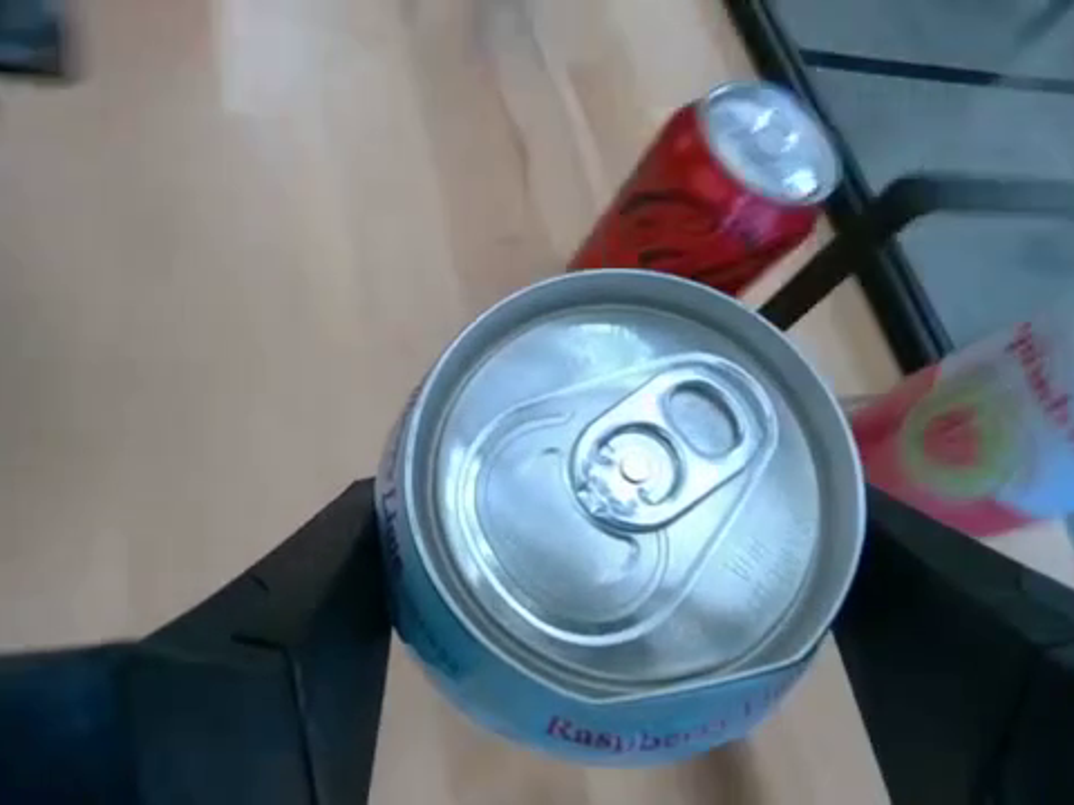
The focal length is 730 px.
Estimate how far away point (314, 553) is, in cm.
8.1
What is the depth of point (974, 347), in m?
0.244
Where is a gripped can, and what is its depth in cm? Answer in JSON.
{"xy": [623, 479], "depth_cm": 9.0}
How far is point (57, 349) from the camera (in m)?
0.258
